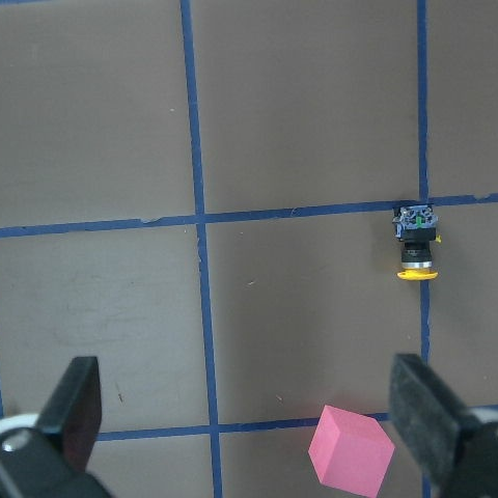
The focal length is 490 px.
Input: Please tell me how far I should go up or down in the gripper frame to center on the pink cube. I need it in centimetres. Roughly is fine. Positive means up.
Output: -22
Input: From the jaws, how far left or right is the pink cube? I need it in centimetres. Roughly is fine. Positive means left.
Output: -12
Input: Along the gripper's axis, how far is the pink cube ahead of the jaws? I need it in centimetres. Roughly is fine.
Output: 28
